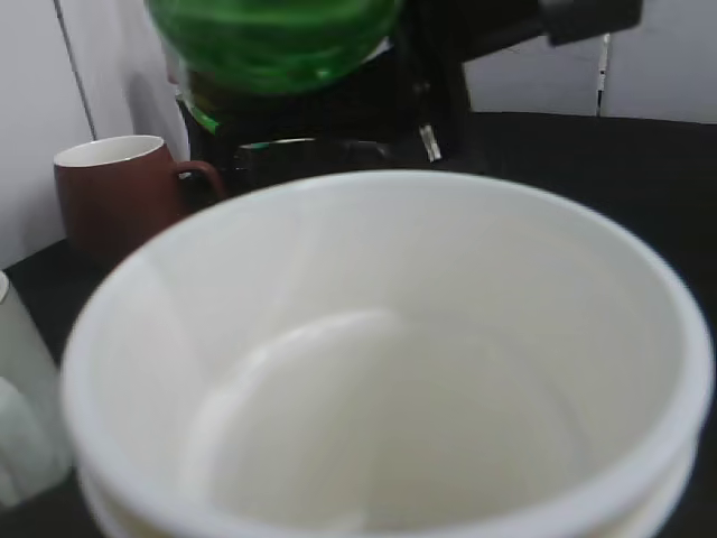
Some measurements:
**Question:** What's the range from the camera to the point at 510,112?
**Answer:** 67.8 cm.

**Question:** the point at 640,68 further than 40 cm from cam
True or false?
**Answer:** True.

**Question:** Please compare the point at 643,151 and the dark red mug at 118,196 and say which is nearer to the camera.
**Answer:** The dark red mug at 118,196.

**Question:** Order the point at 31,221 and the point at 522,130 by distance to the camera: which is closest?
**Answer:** The point at 31,221.

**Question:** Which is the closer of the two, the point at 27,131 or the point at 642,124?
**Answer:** The point at 27,131.

